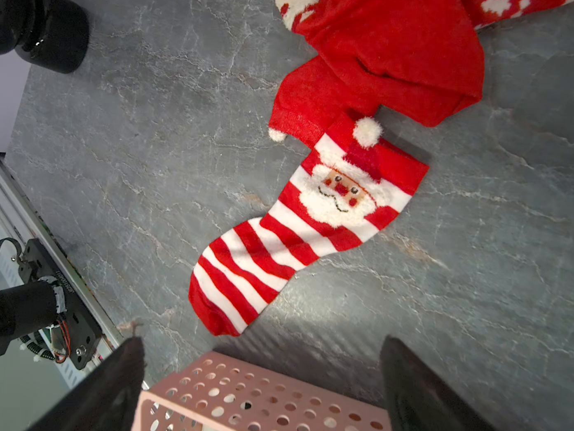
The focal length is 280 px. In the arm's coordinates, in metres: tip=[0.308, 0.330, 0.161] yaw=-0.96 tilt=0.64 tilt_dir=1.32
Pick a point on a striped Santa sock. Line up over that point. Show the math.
Striped Santa sock: at (289, 233)
Where the gripper would land: (339, 265)
Gap right in the image ≈ -0.039 m
Gap up in the image ≈ 0.024 m
Image right, in the arm's axes = (cos(yaw), sin(yaw)) = (cos(-0.96), sin(-0.96)) = (0.574, -0.819)
Image up, in the arm's axes = (-sin(yaw), cos(yaw)) = (0.819, 0.574)
Move = gap right × image right + gap up × image up = -0.039 × (0.574, -0.819) + 0.024 × (0.819, 0.574) = (-0.003, 0.046) m
Target = tip + move = (0.308, 0.330) + (-0.003, 0.046) = (0.305, 0.376) m
Distance to move = √((-0.003)² + 0.046²) = 0.046 m
Lined up before moving (within 0.02 m)? 0.046 ≥ 0.02, so no
